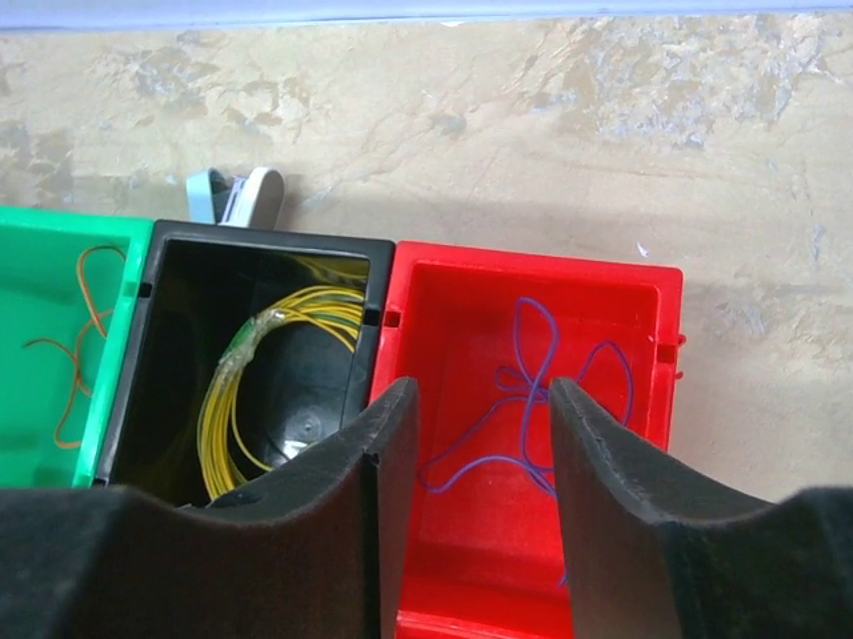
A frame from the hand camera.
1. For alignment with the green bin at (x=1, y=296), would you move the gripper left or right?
Left
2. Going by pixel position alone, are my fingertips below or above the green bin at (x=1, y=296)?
Below
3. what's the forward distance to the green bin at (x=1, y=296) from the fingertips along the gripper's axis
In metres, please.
0.127m
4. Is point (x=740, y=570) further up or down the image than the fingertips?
Down
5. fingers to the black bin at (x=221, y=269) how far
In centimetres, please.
21.2cm
